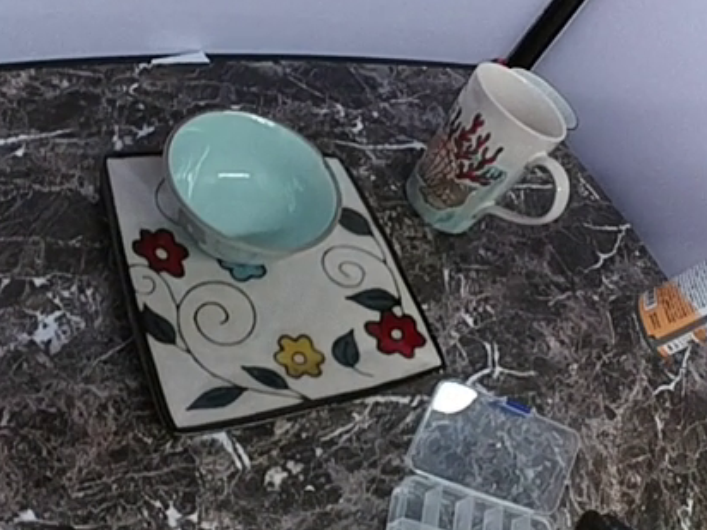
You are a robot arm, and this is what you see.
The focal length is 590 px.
Please determine whether point 570,402 is closer to the camera than point 335,24. Format: JSON
=> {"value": true}
Determine whether point 436,225 is positioned farther from the camera than point 208,426. Format: JSON
=> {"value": true}
Point 457,295 or point 285,184, farther from camera? Format: JSON
=> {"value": "point 457,295"}
Now find how far point 208,426 is from point 335,24. In centimeters, please. Format: JSON
=> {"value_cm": 48.2}
What depth would a depth sensor at the camera report for point 253,163 in centimeters? Format: JSON
=> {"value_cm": 40.3}
How far apart, point to point, are point 570,402 and point 457,295 in centimeters? Format: JSON
=> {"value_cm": 13.9}
